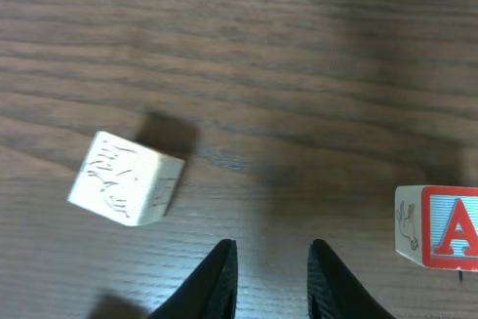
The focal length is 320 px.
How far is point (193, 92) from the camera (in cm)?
15.9
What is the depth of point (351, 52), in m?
0.158
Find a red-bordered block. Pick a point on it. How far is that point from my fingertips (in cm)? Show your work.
Where the fingertips would meet: pixel (266, 256), depth ≈ 9.5 cm
Red-bordered block: pixel (460, 210), depth ≈ 11.6 cm
Ahead = object depth - fingertip depth = 11.6 - 9.5 = 2.1 cm
Right of the fingertips ≈ 7.1 cm
Down from the fingertips ≈ -0.9 cm
Total distance = √(ahead² + right² + down²) = √(2.1² + 7.1² + (-0.9)²) = 7.5 cm
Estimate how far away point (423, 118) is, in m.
0.152
